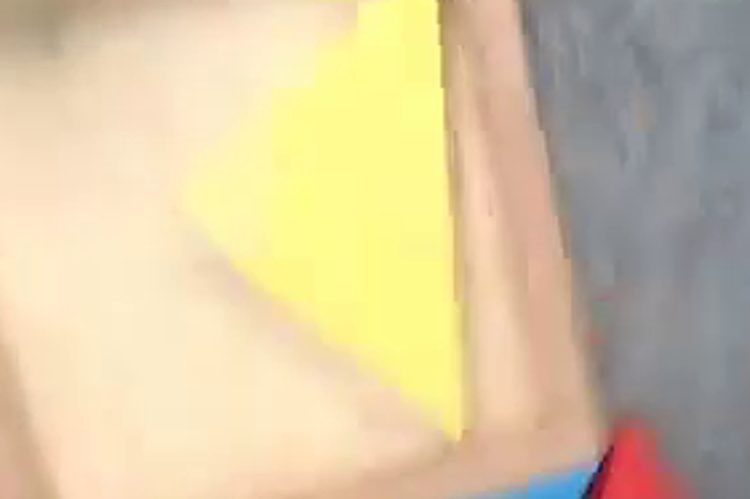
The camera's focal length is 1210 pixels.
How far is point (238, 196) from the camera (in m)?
0.229
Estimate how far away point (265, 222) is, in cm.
23.1
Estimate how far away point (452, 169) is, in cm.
23.7
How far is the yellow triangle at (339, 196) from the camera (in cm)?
23.1
